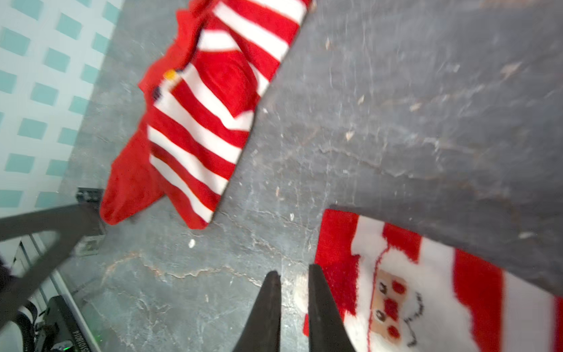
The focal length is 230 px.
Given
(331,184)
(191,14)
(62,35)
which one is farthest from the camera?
(62,35)

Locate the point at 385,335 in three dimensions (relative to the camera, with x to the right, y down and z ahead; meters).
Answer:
(0.054, 0.076, 0.119)

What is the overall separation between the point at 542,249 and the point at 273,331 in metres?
0.126

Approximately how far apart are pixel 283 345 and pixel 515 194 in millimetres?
160

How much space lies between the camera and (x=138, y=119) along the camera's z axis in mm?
303

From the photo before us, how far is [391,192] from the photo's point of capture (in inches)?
5.35

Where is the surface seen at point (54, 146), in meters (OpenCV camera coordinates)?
(-0.427, -0.053, 0.442)

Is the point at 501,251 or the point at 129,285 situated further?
the point at 129,285

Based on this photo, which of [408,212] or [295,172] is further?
[295,172]

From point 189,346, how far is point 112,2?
571 mm

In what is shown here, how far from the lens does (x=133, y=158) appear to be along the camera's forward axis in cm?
27.7

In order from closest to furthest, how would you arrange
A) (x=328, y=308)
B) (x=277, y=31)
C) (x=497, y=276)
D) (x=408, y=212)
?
(x=328, y=308)
(x=497, y=276)
(x=408, y=212)
(x=277, y=31)

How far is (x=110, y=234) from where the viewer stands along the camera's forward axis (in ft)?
0.965

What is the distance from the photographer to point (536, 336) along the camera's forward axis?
0.091 m

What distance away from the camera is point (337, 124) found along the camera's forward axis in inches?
6.24

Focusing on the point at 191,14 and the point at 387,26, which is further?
the point at 191,14

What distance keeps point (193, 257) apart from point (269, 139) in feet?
0.405

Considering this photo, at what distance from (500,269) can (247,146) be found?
17.6 centimetres

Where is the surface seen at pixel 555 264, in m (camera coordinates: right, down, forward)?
(0.123, 0.037, 0.098)

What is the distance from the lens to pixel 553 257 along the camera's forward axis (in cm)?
9.9

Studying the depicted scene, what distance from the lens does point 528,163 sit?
4.15 inches

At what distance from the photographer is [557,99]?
0.334 feet
